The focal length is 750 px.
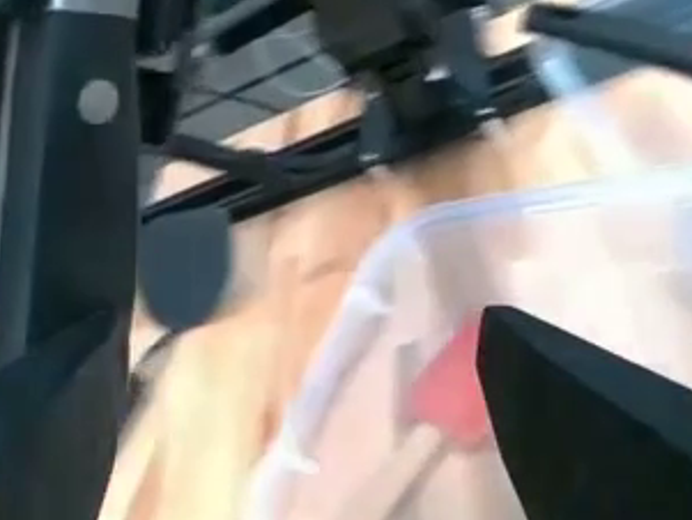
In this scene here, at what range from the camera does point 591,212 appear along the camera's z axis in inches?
13.34

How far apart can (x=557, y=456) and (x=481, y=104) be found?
59.7 cm

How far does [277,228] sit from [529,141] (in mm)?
243

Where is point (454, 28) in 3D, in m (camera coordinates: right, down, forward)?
(0.100, -0.218, 0.704)

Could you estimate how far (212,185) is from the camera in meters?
0.798

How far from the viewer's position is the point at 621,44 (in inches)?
16.56

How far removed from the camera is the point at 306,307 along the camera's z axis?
2.012ft

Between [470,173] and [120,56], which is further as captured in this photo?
[470,173]

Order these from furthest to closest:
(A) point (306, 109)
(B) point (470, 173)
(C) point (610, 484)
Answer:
1. (A) point (306, 109)
2. (B) point (470, 173)
3. (C) point (610, 484)

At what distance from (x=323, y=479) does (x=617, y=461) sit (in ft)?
0.829

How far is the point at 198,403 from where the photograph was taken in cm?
58.9

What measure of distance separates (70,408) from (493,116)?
624 millimetres

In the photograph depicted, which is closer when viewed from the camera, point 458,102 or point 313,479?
point 313,479

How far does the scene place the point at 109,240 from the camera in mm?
96

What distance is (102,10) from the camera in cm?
9.1

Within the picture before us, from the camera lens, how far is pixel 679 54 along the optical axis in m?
0.414

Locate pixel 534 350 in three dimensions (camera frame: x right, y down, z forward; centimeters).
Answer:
(2.2, 1.1, 9.3)

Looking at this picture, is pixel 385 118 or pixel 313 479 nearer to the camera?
pixel 313 479

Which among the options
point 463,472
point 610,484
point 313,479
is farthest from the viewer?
point 463,472

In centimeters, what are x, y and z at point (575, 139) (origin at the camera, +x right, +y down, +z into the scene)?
(17.9, -9.7, 61.1)

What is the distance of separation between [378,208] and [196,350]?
0.203m

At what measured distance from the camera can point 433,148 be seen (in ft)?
2.267

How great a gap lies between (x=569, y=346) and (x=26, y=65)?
0.076 metres
